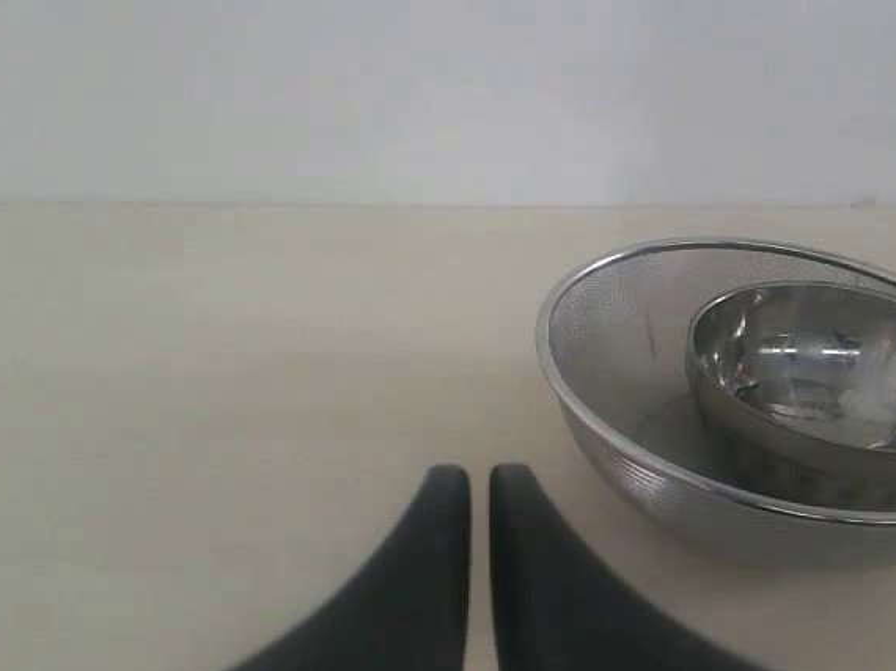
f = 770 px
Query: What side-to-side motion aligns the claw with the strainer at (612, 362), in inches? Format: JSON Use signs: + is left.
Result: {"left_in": -2.5}
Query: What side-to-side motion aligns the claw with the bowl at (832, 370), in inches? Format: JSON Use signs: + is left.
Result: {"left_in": -6.3}
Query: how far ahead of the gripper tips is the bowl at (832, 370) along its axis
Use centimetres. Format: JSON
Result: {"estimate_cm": 23.2}
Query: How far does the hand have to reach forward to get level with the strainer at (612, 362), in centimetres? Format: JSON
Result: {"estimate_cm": 25.5}
